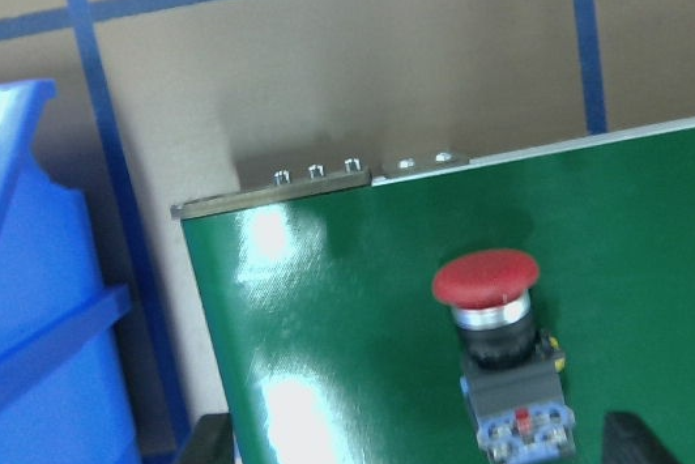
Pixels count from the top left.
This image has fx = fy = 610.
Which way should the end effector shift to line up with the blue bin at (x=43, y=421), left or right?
Left.
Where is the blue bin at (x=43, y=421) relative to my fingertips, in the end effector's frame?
14.7 cm to the left, 3.7 cm down, 7.7 cm forward.
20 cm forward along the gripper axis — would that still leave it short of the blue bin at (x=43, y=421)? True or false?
False.
